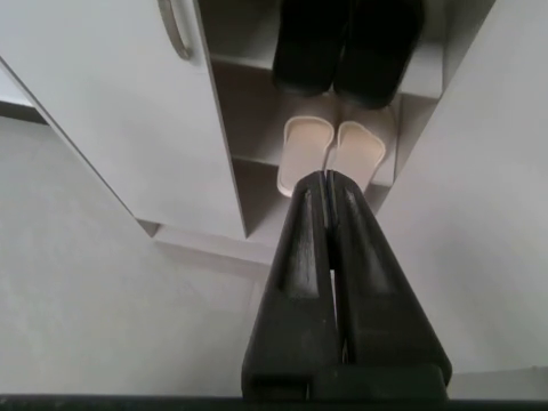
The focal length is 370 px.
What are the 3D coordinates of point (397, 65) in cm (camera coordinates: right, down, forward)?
(14.6, -16.5, 42.9)

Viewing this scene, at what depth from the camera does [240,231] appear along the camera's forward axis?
0.837 meters

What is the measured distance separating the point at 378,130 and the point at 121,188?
54.4 cm

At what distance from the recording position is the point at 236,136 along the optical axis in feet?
2.272

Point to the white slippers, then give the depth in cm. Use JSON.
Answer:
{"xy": [307, 148], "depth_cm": 63.8}

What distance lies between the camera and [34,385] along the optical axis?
0.884m

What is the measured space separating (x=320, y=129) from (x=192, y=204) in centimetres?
32.0

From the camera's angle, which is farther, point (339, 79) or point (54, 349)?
point (54, 349)

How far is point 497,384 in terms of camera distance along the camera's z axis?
0.786 metres

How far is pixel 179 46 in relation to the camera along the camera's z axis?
42.7 cm

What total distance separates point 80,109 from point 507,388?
100.8 centimetres

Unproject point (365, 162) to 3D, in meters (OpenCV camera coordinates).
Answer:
(0.151, -0.071, 0.605)

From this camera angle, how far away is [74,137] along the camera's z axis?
657 mm

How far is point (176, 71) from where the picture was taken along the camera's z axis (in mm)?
470

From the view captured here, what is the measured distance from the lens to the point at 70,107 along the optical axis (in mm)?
589

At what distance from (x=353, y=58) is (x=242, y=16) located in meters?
0.201

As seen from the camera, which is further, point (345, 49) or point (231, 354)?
point (231, 354)
